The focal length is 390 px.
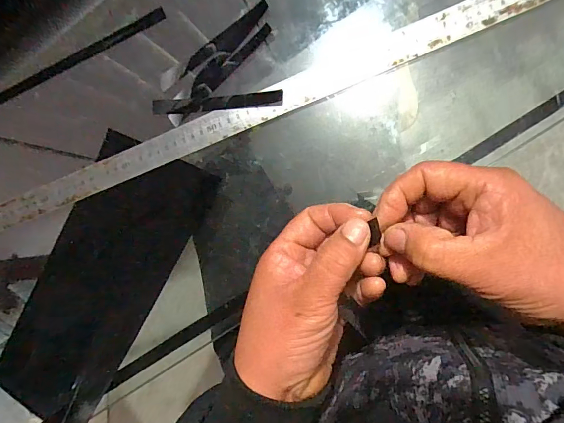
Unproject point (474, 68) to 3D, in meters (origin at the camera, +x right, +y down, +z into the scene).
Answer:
(0.485, -0.360, 0.980)

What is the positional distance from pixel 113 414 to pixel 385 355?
121.6 centimetres

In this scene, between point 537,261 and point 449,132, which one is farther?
point 449,132

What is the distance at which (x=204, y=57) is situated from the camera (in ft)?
1.240

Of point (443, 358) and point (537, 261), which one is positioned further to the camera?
point (443, 358)

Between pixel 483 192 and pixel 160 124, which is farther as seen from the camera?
pixel 160 124

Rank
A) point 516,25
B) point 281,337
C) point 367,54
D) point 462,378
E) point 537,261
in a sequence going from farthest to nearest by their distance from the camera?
point 516,25
point 367,54
point 462,378
point 281,337
point 537,261

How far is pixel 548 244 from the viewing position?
0.666 ft

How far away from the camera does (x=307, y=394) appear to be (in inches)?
10.11

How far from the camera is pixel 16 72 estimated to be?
0.428 meters

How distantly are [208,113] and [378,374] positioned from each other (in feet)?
0.909

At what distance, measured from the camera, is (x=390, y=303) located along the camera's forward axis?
1.514 ft

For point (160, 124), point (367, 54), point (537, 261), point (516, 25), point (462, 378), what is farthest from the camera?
point (516, 25)

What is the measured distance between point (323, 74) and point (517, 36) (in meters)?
0.871

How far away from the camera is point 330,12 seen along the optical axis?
359mm

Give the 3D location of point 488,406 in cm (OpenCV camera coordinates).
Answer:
(13.3, 12.6, 25.1)

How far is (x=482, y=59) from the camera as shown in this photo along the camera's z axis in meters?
0.977

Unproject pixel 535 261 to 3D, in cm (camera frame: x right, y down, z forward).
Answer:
(13.1, 2.6, 20.2)

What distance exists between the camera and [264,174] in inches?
14.75

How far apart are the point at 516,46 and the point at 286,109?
89.6 centimetres

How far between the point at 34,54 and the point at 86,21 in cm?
6.9

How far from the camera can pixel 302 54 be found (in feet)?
1.198

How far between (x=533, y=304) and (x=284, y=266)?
14.4cm
